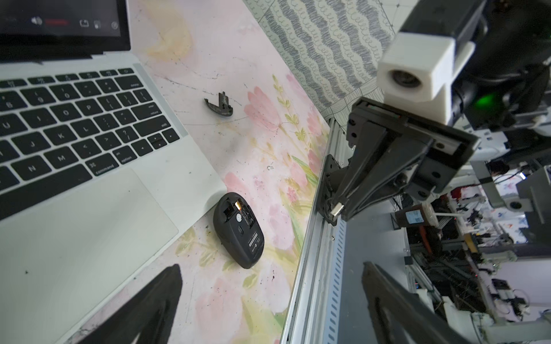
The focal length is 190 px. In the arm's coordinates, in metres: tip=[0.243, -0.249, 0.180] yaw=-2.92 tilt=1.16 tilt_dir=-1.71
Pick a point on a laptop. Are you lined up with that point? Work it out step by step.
Laptop: pixel (89, 223)
Spot straight below the gripper: (173, 287)
Offset right in the image ≈ -0.084 m
Offset up in the image ≈ 0.044 m
Image right, in the arm's axes = (cos(yaw), sin(yaw)) = (cos(-2.92), sin(-2.92)) = (-0.976, -0.220)
Image up, in the arm's axes = (-sin(yaw), cos(yaw)) = (0.220, -0.976)
Move = offset right · image right + offset up · image up = -0.084 · (-0.976, -0.220) + 0.044 · (0.220, -0.976) = (0.092, -0.024) m
Target = tip + move = (0.243, -0.249) + (0.092, -0.024) = (0.335, -0.273) m
Length of the move = √(0.092² + (-0.024)²) = 0.095 m
Lined up (within 0.02 m)? 0.095 ≥ 0.02, so no
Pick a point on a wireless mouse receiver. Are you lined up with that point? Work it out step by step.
Wireless mouse receiver: pixel (337, 208)
Spot straight below the gripper: (173, 287)
Offset right in the image ≈ 0.077 m
Offset up in the image ≈ 0.052 m
Image right, in the arm's axes = (cos(yaw), sin(yaw)) = (cos(-2.92), sin(-2.92)) = (-0.976, -0.220)
Image up, in the arm's axes = (-sin(yaw), cos(yaw)) = (0.220, -0.976)
Move = offset right · image right + offset up · image up = 0.077 · (-0.976, -0.220) + 0.052 · (0.220, -0.976) = (-0.064, -0.068) m
Target = tip + move = (0.243, -0.249) + (-0.064, -0.068) = (0.179, -0.317) m
Length of the move = √((-0.064)² + (-0.068)²) = 0.093 m
Lined up (within 0.02 m)? 0.093 ≥ 0.02, so no
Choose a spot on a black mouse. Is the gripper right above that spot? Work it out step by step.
Black mouse: pixel (238, 235)
Spot straight below the gripper: (173, 287)
Offset right in the image ≈ 0.058 m
Offset up in the image ≈ 0.053 m
Image right, in the arm's axes = (cos(yaw), sin(yaw)) = (cos(-2.92), sin(-2.92)) = (-0.976, -0.220)
Image up, in the arm's axes = (-sin(yaw), cos(yaw)) = (0.220, -0.976)
Move = offset right · image right + offset up · image up = 0.058 · (-0.976, -0.220) + 0.053 · (0.220, -0.976) = (-0.045, -0.064) m
Target = tip + move = (0.243, -0.249) + (-0.045, -0.064) = (0.198, -0.313) m
Length of the move = √((-0.045)² + (-0.064)²) = 0.078 m
Lined up (within 0.02 m)? 0.078 ≥ 0.02, so no
